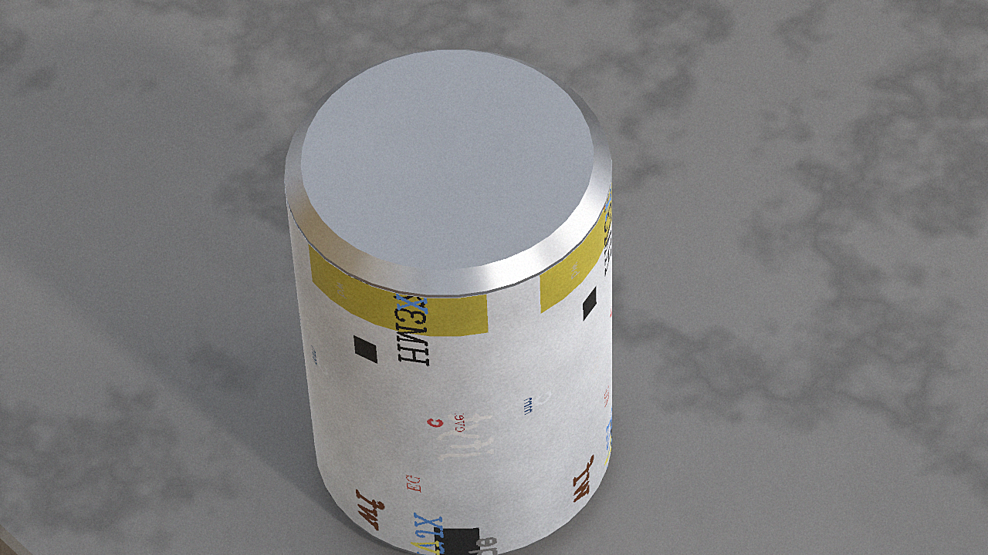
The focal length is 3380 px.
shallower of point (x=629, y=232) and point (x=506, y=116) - Point (x=506, y=116).
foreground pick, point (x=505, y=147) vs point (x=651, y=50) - Point (x=505, y=147).
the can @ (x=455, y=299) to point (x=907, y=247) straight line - 18.3 centimeters.
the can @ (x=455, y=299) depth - 74.2 centimeters.
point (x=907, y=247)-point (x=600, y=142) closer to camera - Point (x=600, y=142).
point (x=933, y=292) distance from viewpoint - 87.3 centimeters.
